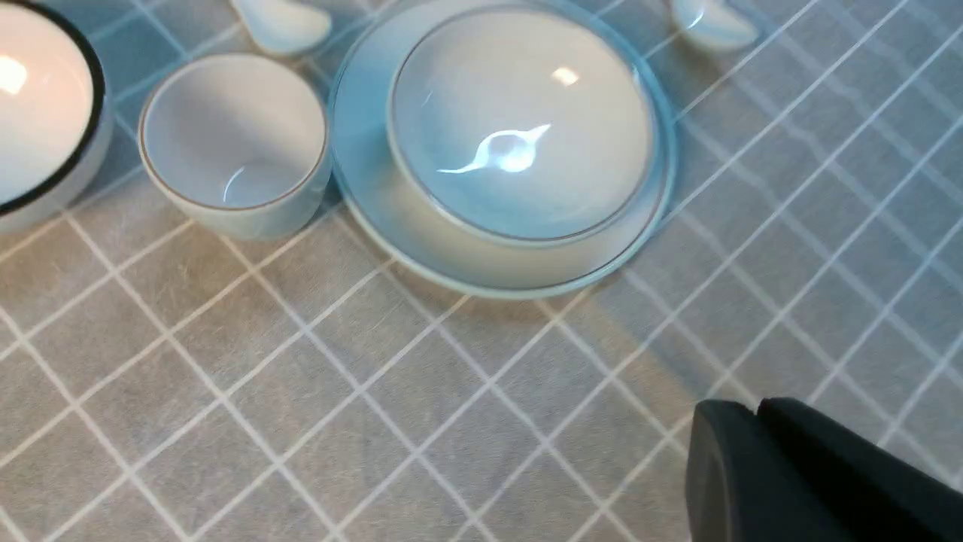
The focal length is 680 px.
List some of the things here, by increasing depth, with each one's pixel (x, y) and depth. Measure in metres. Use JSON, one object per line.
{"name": "white bowl", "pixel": [56, 116], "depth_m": 0.312}
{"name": "white bowl", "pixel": [238, 142], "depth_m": 0.330}
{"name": "white bowl", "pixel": [380, 196], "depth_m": 0.337}
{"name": "white bowl", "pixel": [519, 124], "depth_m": 0.364}

